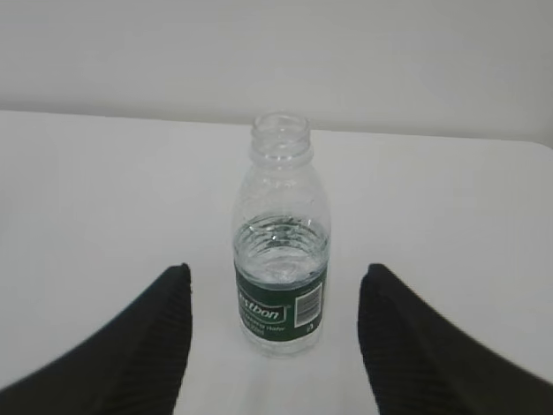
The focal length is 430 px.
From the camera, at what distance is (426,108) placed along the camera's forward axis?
49.4 centimetres

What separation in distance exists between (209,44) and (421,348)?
0.451 meters

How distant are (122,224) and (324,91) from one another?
264 millimetres

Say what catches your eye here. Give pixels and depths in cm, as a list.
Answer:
- bottle (283, 250): 23.1 cm

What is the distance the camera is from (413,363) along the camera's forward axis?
0.269 feet

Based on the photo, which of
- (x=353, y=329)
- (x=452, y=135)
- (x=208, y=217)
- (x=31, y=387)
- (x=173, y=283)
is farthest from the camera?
(x=452, y=135)

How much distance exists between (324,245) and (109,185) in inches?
11.00

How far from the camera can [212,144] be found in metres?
0.496

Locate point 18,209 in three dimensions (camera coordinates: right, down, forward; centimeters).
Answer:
(-24.2, 0.2, 41.0)

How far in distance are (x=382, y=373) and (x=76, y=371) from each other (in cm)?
6.5

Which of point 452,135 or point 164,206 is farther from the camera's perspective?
point 452,135

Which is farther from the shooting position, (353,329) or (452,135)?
(452,135)

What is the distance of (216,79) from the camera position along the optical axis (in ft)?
1.636

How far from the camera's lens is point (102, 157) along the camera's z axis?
47.5cm

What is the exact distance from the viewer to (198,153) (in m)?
0.482

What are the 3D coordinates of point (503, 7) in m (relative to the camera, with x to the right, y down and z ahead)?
(0.214, -0.189, 0.404)

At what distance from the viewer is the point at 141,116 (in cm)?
55.3

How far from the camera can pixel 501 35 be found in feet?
1.389
